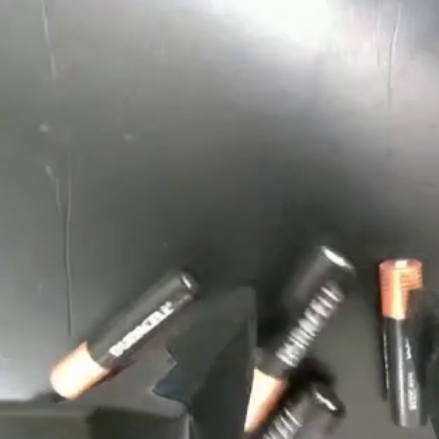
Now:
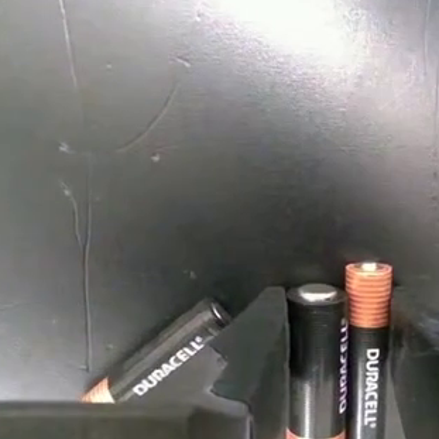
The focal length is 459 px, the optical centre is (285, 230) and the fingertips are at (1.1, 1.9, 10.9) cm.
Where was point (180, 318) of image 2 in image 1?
[151, 287]
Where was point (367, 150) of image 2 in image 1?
[328, 131]
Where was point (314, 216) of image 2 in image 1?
[281, 191]
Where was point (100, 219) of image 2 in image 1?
[79, 194]
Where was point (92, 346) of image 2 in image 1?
[73, 310]
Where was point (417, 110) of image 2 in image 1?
[372, 94]
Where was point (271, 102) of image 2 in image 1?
[237, 85]
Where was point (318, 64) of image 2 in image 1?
[279, 50]
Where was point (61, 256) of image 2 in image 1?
[45, 230]
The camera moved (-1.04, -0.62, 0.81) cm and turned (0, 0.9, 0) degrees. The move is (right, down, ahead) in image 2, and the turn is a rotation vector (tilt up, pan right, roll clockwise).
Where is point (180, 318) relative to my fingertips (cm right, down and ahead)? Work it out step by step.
Match in image 1: (151, 287)
Lens distortion: small
With the camera's turn undone = (151, 287) rotated by (0, -0.9, 0) degrees = (143, 287)
Shift in x = 143 - 180 = -37 px
Pixels from centre = 143 - 285 = -142 px
Depth = (focal length × move right - pixels from centre × move ahead) / shift = (459 × (-1.04) - (-142) × 0.81) / (-37) = (-477.36 - (-115.02)) / (-37) = -362.34 / (-37) = 9.8 cm
Right of the camera = (x - centre x) × depth / focal length = (180 - 285) × 9.8 / 459 = -2.2 cm
Down from the camera = (y - centre y) × depth / focal length = (318 - 230) × 9.8 / 459 = 1.9 cm
Offset = (right, down, depth) - fingertips = (-2.2, 1.9, 9.8) - (1.1, 1.9, 10.9) = (-3.3, 0.0, -1.1) cm
Between the fingers? maybe
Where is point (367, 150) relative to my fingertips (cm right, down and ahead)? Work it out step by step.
Match in image 1: (328, 131)
Lens distortion: small
With the camera's turn undone = (328, 131) rotated by (0, -0.9, 0) degrees = (321, 131)
Shift in x = 321 - 367 = -46 px
Pixels from centre = 321 - 285 = 36 px
Depth = (focal length × move right - pixels from centre × move ahead) / shift = (459 × (-1.04) - 36 × 0.81) / (-46) = (-477.36 - 29.16) / (-46) = -506.52 / (-46) = 11.0 cm
Right of the camera = (x - centre x) × depth / focal length = (367 - 285) × 11.0 / 459 = 2.0 cm
Down from the camera = (y - centre y) × depth / focal length = (150 - 230) × 11.0 / 459 = -1.9 cm
Offset = (right, down, depth) - fingertips = (2.0, -1.9, 11.0) - (1.1, 1.9, 10.9) = (0.9, -3.8, 0.1) cm
Between the fingers? no
